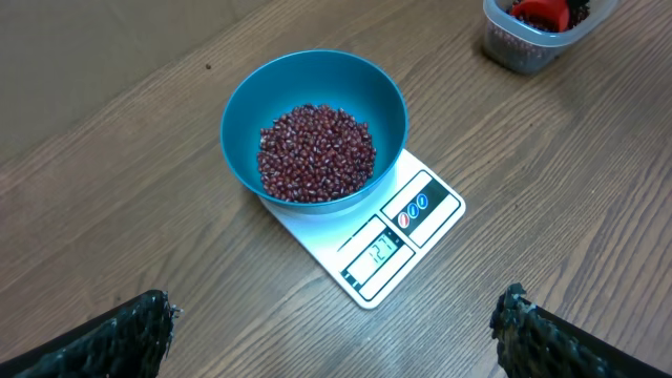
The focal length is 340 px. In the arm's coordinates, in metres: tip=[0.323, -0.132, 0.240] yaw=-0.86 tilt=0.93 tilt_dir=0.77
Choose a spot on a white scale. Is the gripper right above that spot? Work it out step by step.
White scale: at (370, 240)
Where the gripper would land: (353, 346)
Error right in the image ~ 0.018 m
Error up in the image ~ 0.095 m
Image right, in the arm's axes = (cos(yaw), sin(yaw)) = (cos(-0.86), sin(-0.86)) = (0.652, -0.758)
Image up, in the arm's axes = (-sin(yaw), cos(yaw)) = (0.758, 0.652)
Move = error right * image right + error up * image up = 0.018 * (0.652, -0.758) + 0.095 * (0.758, 0.652) = (0.084, 0.048) m
Target = tip + move = (0.323, -0.132) + (0.084, 0.048) = (0.407, -0.084) m
Length of the move = sqrt(0.084**2 + 0.048**2) = 0.097 m
Lined up (within 0.02 m)? 0.097 >= 0.02, so no
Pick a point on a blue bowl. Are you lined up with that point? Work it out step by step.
Blue bowl: at (313, 77)
Where the gripper would land: (353, 346)
Error right in the image ~ -0.038 m
Error up in the image ~ 0.255 m
Image right, in the arm's axes = (cos(yaw), sin(yaw)) = (cos(-0.86), sin(-0.86)) = (0.652, -0.758)
Image up, in the arm's axes = (-sin(yaw), cos(yaw)) = (0.758, 0.652)
Move = error right * image right + error up * image up = -0.038 * (0.652, -0.758) + 0.255 * (0.758, 0.652) = (0.169, 0.195) m
Target = tip + move = (0.323, -0.132) + (0.169, 0.195) = (0.492, 0.063) m
Length of the move = sqrt(0.169**2 + 0.195**2) = 0.258 m
Lined up (within 0.02 m)? 0.258 >= 0.02, so no
